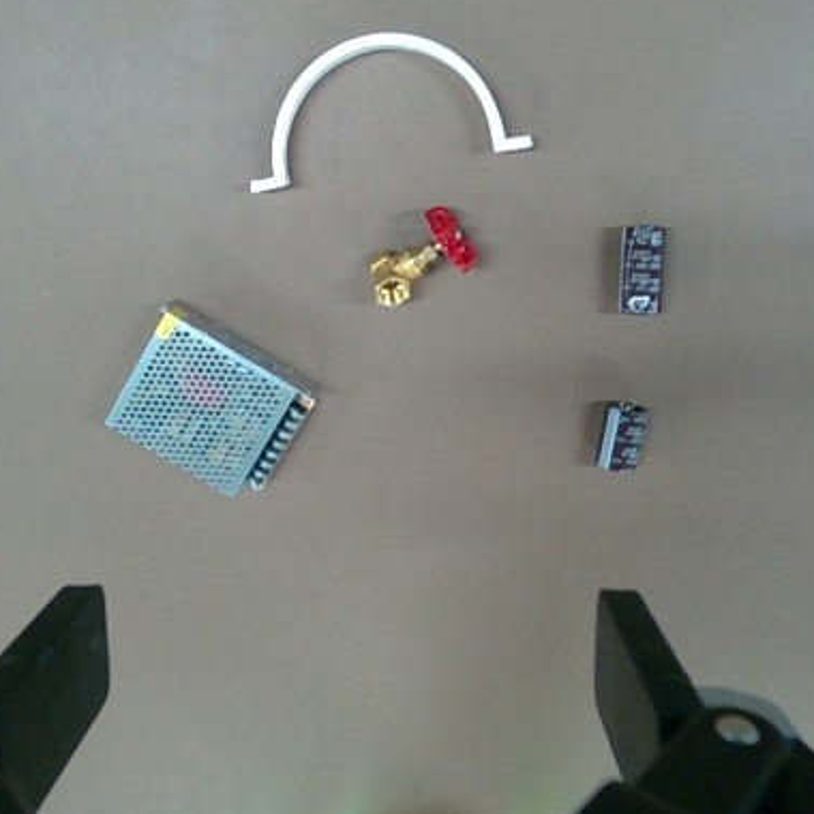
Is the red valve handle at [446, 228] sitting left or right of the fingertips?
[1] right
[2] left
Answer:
[1]
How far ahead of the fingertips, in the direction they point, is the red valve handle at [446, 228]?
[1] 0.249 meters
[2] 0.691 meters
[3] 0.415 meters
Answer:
[3]
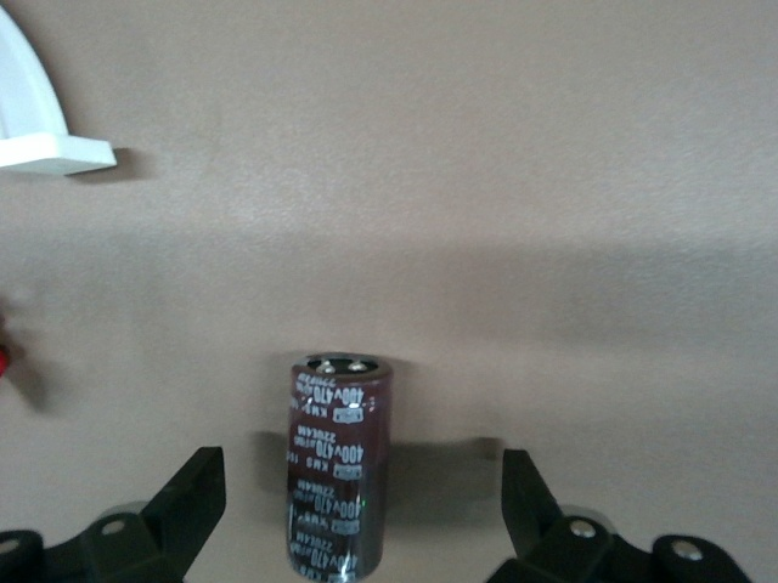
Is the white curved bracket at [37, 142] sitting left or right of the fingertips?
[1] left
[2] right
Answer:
[1]
